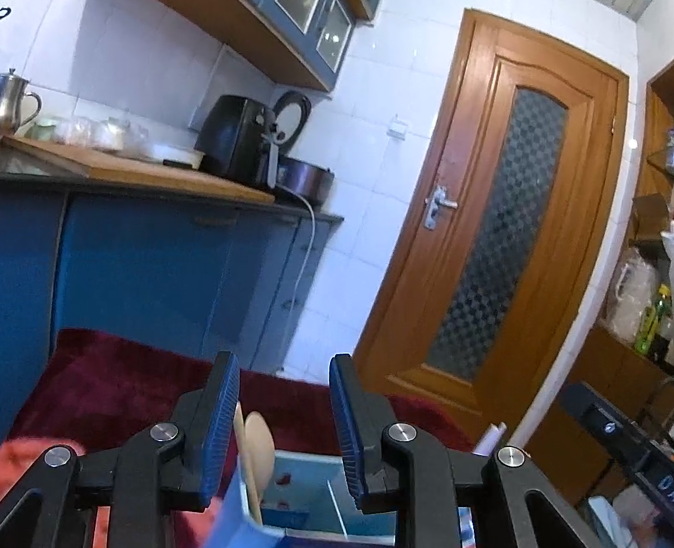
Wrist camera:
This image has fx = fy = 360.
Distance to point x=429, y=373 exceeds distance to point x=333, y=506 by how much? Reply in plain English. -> 130.3 cm.
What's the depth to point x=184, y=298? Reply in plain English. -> 74.7 cm, roughly.
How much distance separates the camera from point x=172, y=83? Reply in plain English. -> Roughly 100.6 cm from the viewpoint.
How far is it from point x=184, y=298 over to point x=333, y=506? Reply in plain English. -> 65.3 cm or so.
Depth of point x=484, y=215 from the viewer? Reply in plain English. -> Point x=484, y=215 sits about 138.2 cm away.
